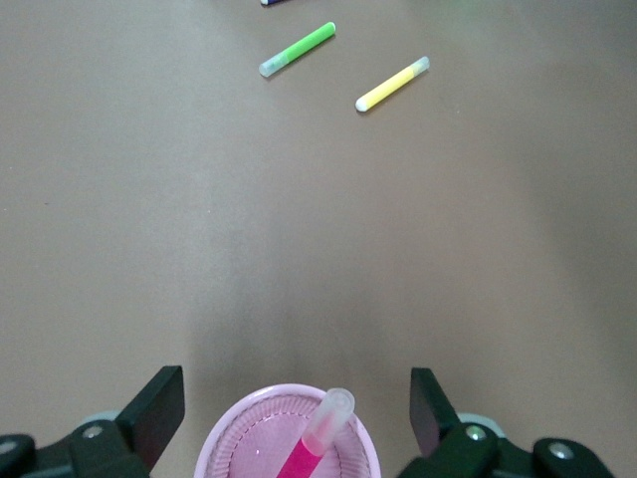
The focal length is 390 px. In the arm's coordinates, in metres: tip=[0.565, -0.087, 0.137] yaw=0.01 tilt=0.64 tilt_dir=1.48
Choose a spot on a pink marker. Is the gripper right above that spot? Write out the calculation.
Pink marker: at (334, 410)
Where the gripper would land: (294, 424)
Error right in the image: about 0.019 m
Error up in the image: about -0.004 m
Image right, in the arm's axes = (cos(yaw), sin(yaw)) = (cos(0.01), sin(0.01)) = (1.000, 0.010)
Image up, in the arm's axes = (-sin(yaw), cos(yaw)) = (-0.010, 1.000)
Move = error right * image right + error up * image up = 0.019 * (1.000, 0.010) + (-0.004) * (-0.010, 1.000) = (0.019, -0.004) m
Goal = tip + move = (0.565, -0.087) + (0.019, -0.004) = (0.584, -0.091) m
Length of the move = sqrt(0.019^2 + (-0.004)^2) = 0.019 m
Lined up (within 0.02 m)? 0.019 < 0.02, so yes
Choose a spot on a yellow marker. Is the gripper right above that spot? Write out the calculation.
Yellow marker: at (405, 75)
Where the gripper would land: (294, 424)
Error right in the image: about 0.127 m
Error up in the image: about 0.389 m
Image right, in the arm's axes = (cos(yaw), sin(yaw)) = (cos(0.01), sin(0.01)) = (1.000, 0.010)
Image up, in the arm's axes = (-sin(yaw), cos(yaw)) = (-0.010, 1.000)
Move = error right * image right + error up * image up = 0.127 * (1.000, 0.010) + 0.389 * (-0.010, 1.000) = (0.123, 0.390) m
Goal = tip + move = (0.565, -0.087) + (0.123, 0.390) = (0.688, 0.303) m
Length of the move = sqrt(0.123^2 + 0.390^2) = 0.409 m
Lined up (within 0.02 m)? 0.409 >= 0.02, so no
